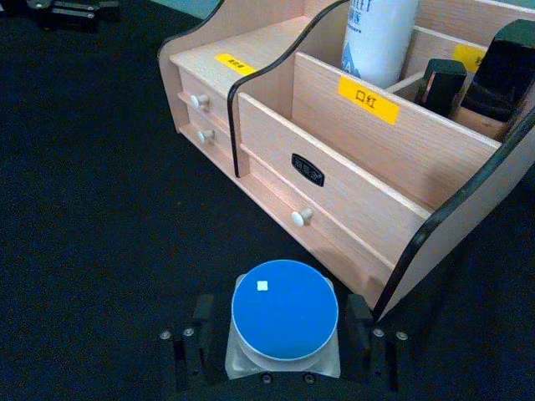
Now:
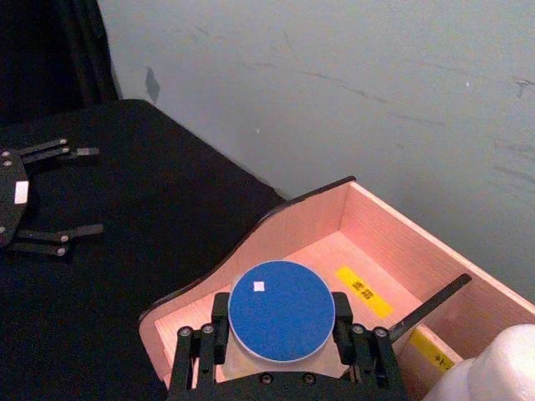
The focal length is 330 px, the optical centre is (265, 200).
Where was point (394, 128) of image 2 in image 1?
out of view
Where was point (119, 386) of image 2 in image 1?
[146, 138]
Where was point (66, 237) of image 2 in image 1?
[92, 8]
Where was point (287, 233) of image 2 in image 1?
[262, 0]
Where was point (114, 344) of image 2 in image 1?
[137, 121]
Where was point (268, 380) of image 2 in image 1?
on the gripper
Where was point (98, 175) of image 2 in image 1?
[94, 39]
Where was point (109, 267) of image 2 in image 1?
[121, 86]
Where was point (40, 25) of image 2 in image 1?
out of view
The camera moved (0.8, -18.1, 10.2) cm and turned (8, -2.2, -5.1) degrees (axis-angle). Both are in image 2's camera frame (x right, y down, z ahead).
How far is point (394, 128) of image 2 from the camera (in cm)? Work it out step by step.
Match in image 1: out of view, so can't triangulate
Depth ≈ 29.5 cm
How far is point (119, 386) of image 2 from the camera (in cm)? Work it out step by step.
Match in image 1: (146, 138)
Lens distortion: small
Corrected for the turn = (146, 138) rotated by (-8, 2.2, 5.1) degrees = (166, 176)
Parallax in y = 176 - 386 = -210 px
Pixels from centre = 176 - 200 = -24 px
Depth = (focal length × move down - pixels from centre × move ahead) / parallax = (330 × (-18.1) - (-24) × 10.2) / (-210) = (-5973 - (-244.8)) / (-210) = -5728.2 / (-210) = 27.3 cm
